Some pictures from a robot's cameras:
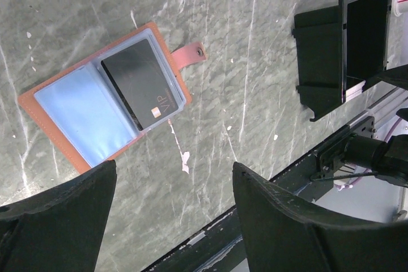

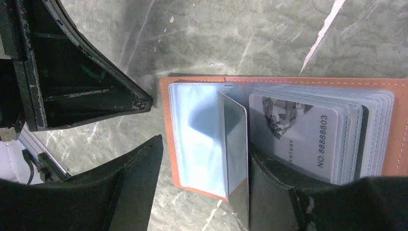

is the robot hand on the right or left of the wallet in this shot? left
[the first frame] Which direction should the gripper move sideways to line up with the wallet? left
